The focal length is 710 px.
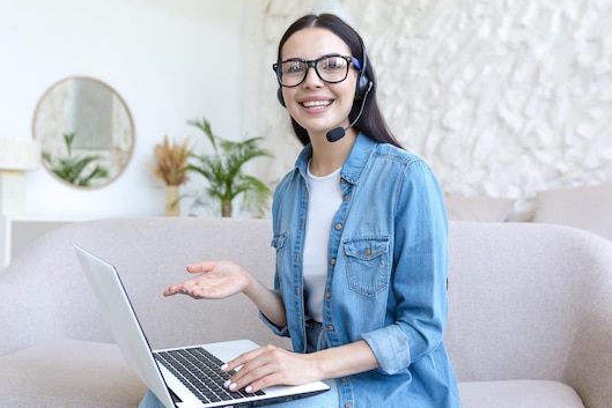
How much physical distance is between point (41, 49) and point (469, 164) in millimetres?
3106

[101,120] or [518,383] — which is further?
[101,120]

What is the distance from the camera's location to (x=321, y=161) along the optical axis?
1.54 meters

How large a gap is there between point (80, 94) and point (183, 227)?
10.9 ft

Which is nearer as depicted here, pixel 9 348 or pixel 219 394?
pixel 219 394

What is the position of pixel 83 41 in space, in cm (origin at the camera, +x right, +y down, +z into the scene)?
(-167, -123, 527)

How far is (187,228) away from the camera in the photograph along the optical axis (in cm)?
230

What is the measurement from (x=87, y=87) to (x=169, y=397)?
14.8 ft

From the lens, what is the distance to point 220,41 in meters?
6.29

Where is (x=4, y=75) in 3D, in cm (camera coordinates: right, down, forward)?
(-209, -89, 482)

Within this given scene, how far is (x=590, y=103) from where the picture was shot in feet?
13.0

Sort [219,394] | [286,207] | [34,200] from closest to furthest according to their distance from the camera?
[219,394] < [286,207] < [34,200]

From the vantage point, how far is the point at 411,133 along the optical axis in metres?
4.94

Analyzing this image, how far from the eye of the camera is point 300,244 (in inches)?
58.2

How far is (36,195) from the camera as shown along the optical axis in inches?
195

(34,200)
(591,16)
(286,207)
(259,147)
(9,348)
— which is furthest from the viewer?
(259,147)

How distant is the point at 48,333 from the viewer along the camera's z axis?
7.28 feet

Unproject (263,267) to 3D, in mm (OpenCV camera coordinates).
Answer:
(-132, 196, 2182)

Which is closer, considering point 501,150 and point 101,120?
point 501,150

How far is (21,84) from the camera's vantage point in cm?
491

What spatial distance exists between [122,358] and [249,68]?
471 cm

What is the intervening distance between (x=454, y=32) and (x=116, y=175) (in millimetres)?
2736

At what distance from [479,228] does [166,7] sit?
14.7ft
